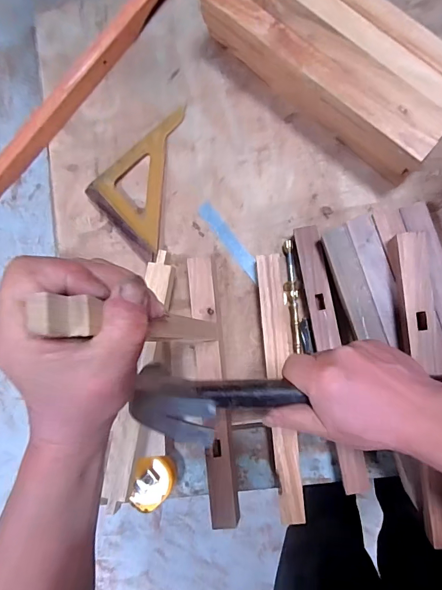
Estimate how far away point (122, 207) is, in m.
0.514
